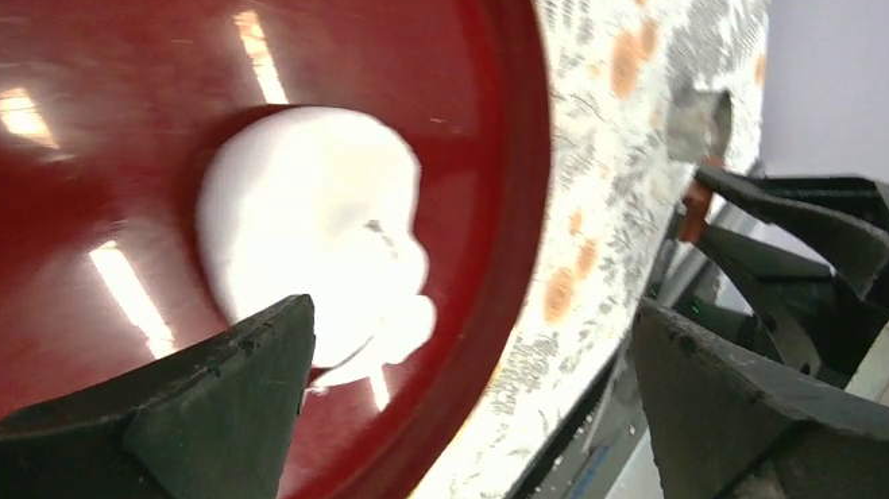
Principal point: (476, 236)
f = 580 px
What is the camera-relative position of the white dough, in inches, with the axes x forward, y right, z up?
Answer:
[8.1, -2.3, 0.6]
